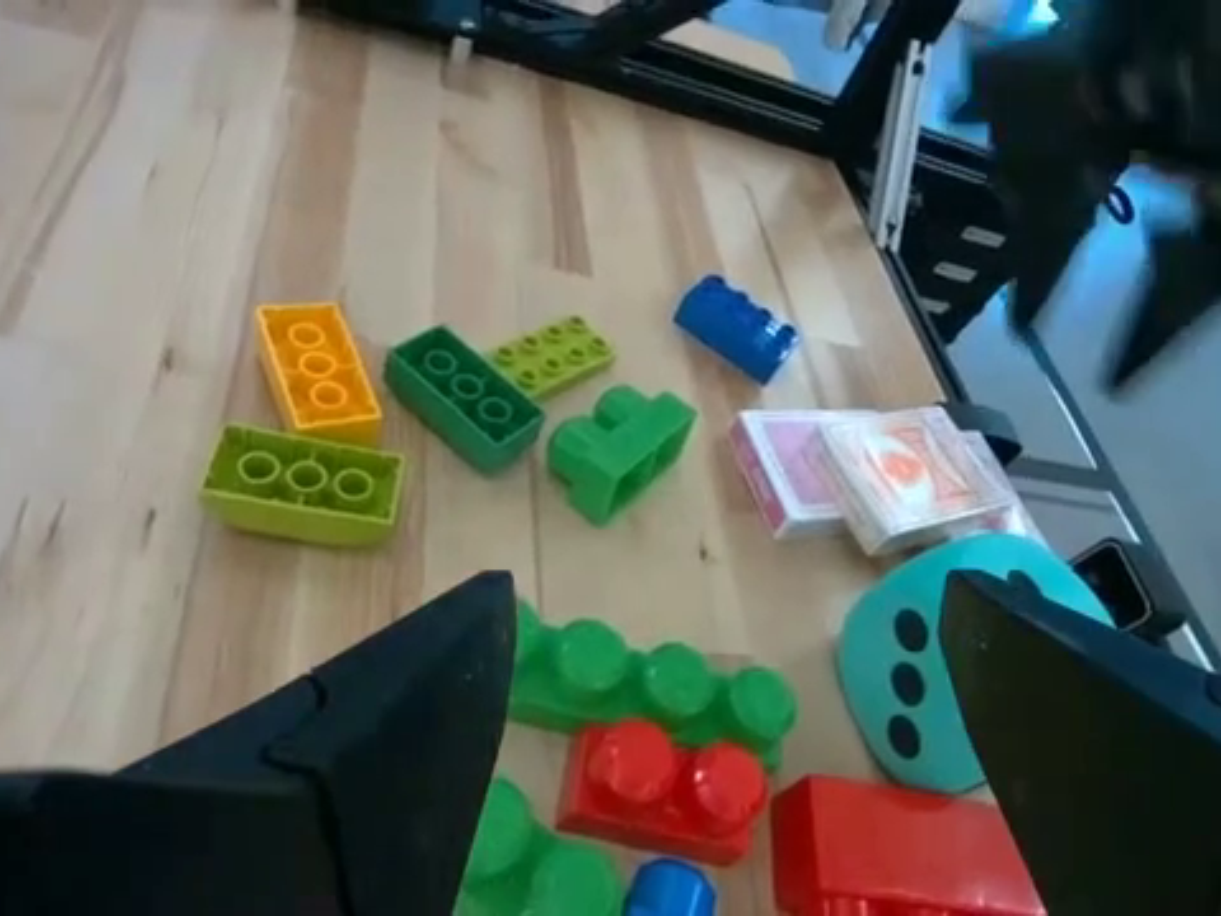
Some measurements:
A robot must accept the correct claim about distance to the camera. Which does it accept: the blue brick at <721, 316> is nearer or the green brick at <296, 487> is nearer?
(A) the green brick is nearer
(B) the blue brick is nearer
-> (A)
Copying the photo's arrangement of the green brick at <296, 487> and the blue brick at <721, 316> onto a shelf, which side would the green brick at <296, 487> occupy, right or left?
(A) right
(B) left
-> (B)
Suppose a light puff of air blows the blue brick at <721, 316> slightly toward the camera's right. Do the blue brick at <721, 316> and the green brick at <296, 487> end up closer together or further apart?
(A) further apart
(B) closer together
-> (A)
